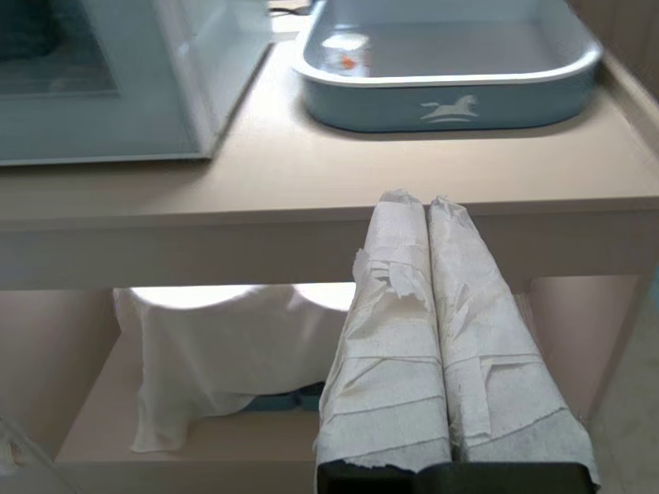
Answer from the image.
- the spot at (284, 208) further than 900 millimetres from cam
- No
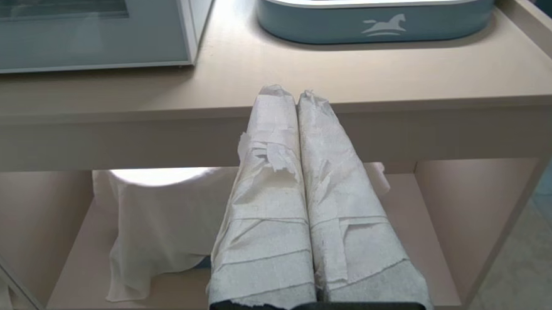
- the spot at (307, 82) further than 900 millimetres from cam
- No
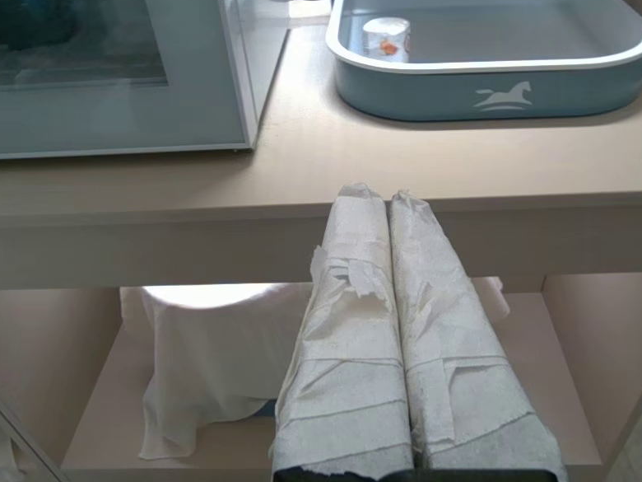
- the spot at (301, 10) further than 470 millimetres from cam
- Yes
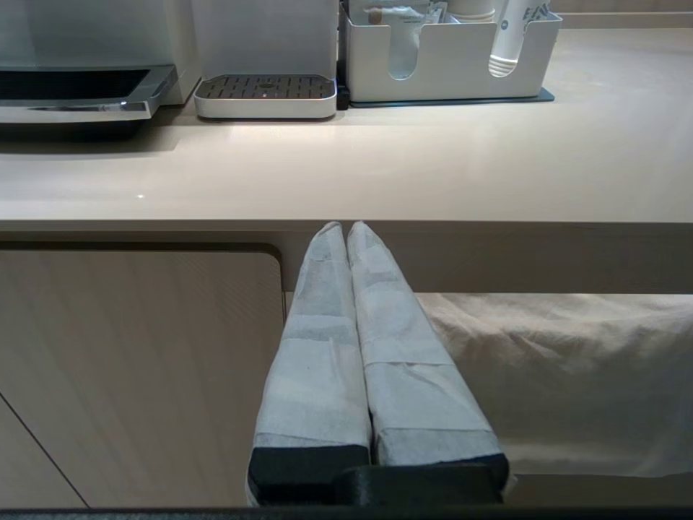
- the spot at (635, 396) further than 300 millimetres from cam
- Yes
